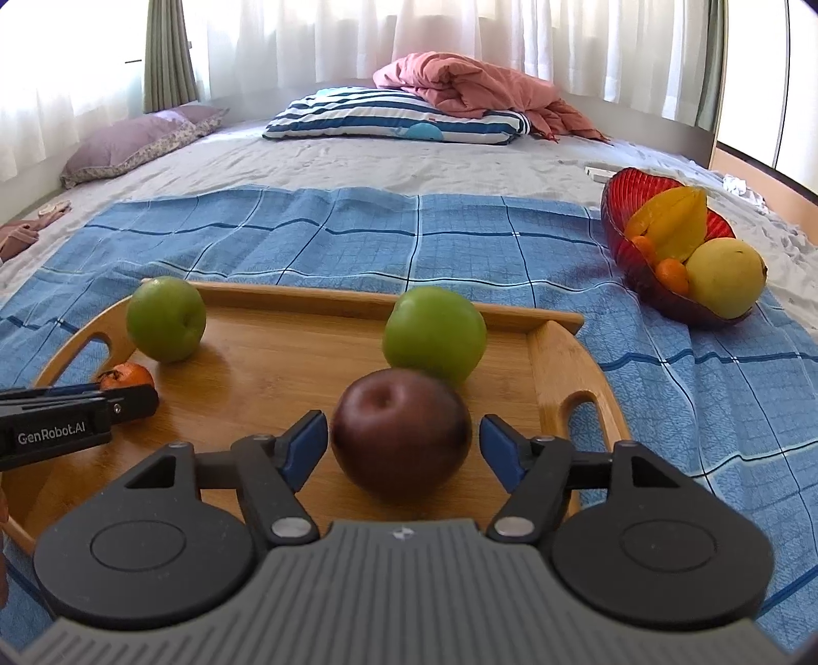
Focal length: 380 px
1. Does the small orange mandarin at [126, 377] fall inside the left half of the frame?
yes
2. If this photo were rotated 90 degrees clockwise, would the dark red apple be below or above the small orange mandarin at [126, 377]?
below
